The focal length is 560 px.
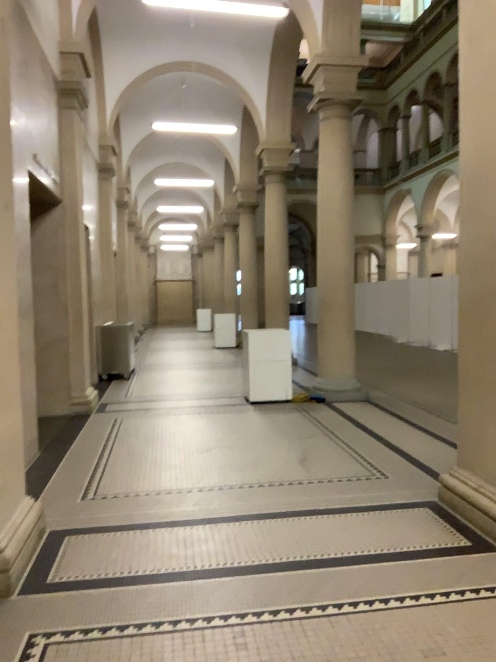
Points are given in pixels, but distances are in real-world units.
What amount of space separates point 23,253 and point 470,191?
2.83 metres

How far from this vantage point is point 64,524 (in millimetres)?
3662

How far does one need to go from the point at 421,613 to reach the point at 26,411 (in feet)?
8.28

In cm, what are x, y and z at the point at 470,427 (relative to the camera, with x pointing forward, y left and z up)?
(370, -147, -65)

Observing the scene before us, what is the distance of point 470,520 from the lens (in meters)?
3.49

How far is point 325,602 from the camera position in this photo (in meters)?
2.67

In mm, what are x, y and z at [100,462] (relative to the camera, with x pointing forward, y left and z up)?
(4906, 1310, -1181)

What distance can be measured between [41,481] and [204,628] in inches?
96.7

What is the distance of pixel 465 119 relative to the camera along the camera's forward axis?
363cm

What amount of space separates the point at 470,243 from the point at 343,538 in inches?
79.8

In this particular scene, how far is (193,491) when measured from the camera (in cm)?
424

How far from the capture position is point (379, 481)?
14.2 feet

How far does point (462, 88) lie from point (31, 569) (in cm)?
391

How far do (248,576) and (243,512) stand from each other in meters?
0.89

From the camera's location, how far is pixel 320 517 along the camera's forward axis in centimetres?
369

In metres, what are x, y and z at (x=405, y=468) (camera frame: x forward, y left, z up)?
(4.61, -1.30, -1.15)

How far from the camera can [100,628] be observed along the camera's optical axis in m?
2.50

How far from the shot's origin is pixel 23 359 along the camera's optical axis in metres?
3.38
